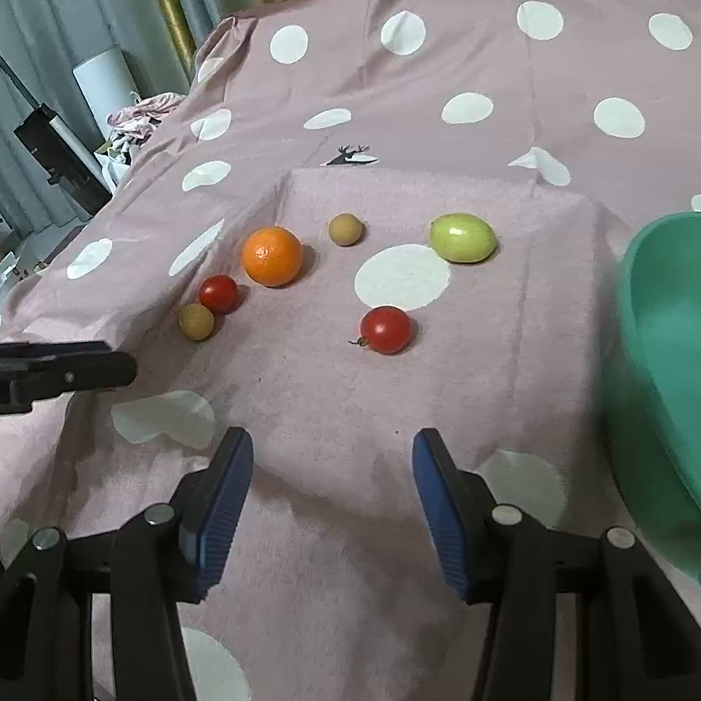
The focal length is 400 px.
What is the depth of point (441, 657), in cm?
10.9
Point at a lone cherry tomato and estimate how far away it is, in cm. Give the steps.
Location: (386, 330)
Edges: (362, 317), (411, 342)
Size in pixels = √((411 − 362)² + (342 − 317)²) = 55 px
Real size ≈ 3.2 cm
Depth = focal length × real size ÷ size in pixels = 400 × 3.2 ÷ 55 = 23.3 cm
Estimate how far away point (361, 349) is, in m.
0.249
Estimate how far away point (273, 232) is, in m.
0.287
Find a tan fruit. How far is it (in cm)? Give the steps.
Location: (197, 322)
Edges: (196, 302), (196, 342)
Size in pixels = 342 − 302 = 40 px
Real size ≈ 2.9 cm
Depth = focal length × real size ÷ size in pixels = 400 × 2.9 ÷ 40 = 29.0 cm
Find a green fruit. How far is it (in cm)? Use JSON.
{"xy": [464, 238], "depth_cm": 25.7}
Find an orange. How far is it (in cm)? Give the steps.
Location: (271, 255)
Edges: (250, 235), (295, 280)
Size in pixels = √((295 − 250)² + (280 − 235)²) = 64 px
Real size ≈ 4.8 cm
Depth = focal length × real size ÷ size in pixels = 400 × 4.8 ÷ 64 = 30.0 cm
